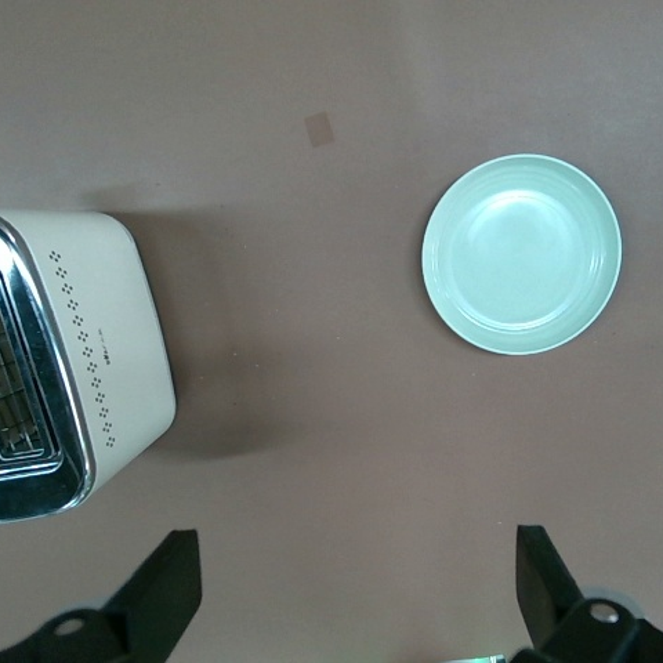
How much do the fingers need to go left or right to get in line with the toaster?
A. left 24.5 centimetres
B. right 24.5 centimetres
A. left 24.5 centimetres
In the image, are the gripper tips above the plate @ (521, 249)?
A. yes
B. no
B. no
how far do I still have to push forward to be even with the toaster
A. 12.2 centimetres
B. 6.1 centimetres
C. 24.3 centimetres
C. 24.3 centimetres
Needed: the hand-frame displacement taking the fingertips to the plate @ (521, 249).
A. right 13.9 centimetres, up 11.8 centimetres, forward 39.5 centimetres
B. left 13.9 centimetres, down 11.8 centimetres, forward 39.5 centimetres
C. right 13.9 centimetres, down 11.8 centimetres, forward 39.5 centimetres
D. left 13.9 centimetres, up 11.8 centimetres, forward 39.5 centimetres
A. right 13.9 centimetres, up 11.8 centimetres, forward 39.5 centimetres
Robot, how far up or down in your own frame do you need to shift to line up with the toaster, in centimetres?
Up 0.6 centimetres.
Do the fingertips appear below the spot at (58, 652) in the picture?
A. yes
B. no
B. no
